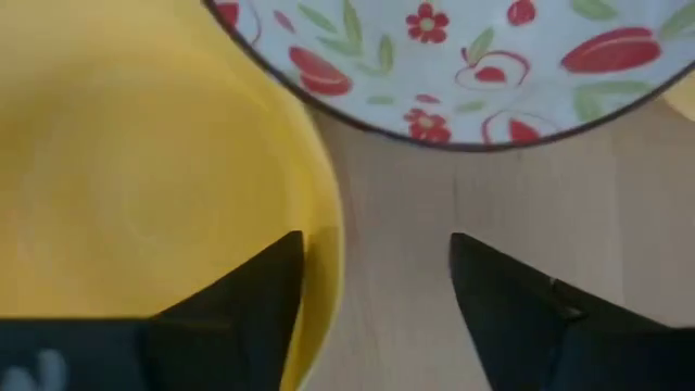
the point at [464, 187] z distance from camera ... 0.126 metres
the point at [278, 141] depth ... 0.123 metres
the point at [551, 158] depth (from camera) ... 0.124 metres
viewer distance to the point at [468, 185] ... 0.126 metres
